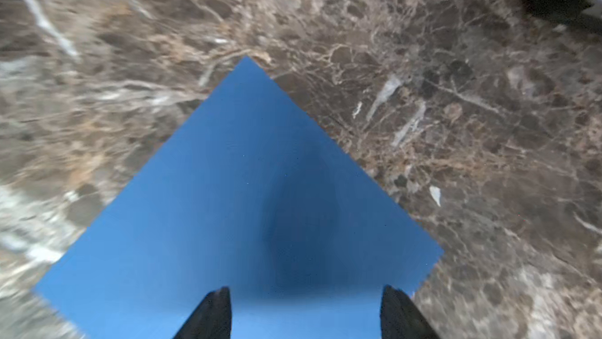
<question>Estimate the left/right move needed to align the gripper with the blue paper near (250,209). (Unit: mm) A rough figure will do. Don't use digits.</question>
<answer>Left by twenty-three millimetres.</answer>
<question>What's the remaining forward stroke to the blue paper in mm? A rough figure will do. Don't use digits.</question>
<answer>Thirty-eight millimetres.</answer>
